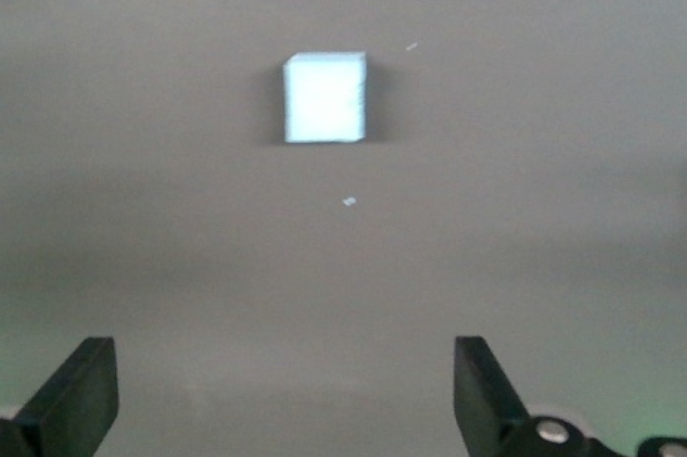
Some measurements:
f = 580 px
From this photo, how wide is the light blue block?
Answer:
I'd say 6.0 centimetres.
